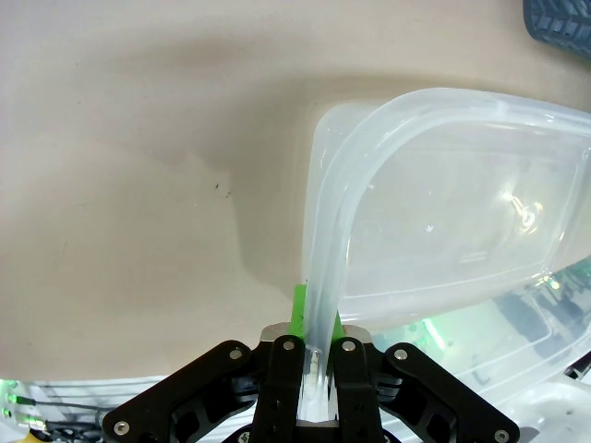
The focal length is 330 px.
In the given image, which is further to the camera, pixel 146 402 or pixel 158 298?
pixel 158 298

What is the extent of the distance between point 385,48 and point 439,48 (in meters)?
0.039

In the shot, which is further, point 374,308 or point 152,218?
point 374,308

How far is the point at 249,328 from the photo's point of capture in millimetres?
239

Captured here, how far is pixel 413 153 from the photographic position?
0.610 ft

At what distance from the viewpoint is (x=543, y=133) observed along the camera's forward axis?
0.202 metres

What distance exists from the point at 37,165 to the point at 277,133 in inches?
5.27

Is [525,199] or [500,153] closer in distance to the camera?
[500,153]

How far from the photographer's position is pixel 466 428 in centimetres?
7.0

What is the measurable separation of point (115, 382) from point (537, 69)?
1.410ft

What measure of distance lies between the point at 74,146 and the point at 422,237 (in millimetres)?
221

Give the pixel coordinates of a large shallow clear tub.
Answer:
[444, 203]

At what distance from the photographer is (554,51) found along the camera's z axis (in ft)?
0.625

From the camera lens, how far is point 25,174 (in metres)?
0.139

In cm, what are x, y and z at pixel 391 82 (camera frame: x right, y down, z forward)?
(5.5, -8.2, 17.4)

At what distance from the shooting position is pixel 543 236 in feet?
0.859

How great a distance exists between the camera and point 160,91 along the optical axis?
0.474 ft

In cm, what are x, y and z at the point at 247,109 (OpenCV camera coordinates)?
(-2.5, -5.9, 16.2)
